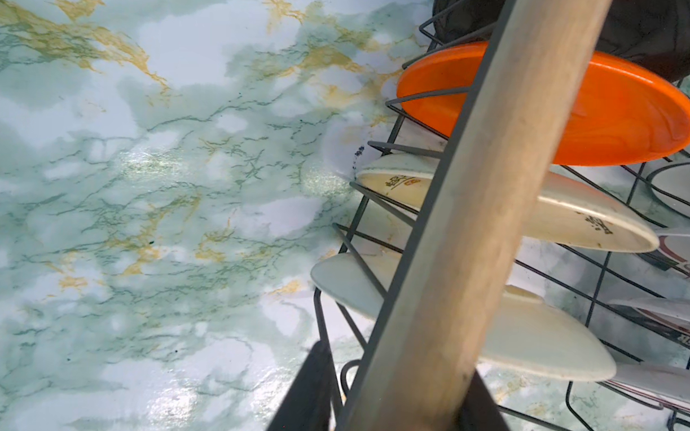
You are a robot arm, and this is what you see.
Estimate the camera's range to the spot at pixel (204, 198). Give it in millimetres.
249 mm
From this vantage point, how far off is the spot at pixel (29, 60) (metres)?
0.215 m
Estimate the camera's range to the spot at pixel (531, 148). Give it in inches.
2.7 in
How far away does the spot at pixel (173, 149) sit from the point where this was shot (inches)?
9.4 in
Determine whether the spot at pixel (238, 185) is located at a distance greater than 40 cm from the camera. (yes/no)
No
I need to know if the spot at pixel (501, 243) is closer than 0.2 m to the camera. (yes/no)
Yes
